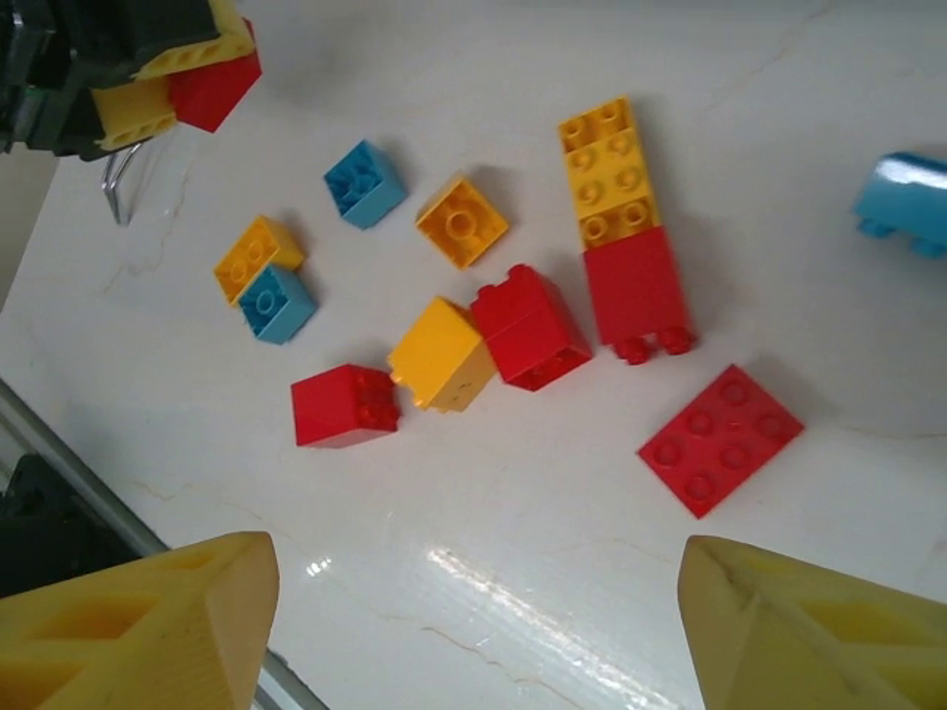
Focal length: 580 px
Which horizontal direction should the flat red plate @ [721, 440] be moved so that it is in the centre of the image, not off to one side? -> Left
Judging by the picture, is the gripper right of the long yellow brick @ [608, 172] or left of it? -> Left
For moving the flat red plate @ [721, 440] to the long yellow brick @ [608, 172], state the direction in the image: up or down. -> Up
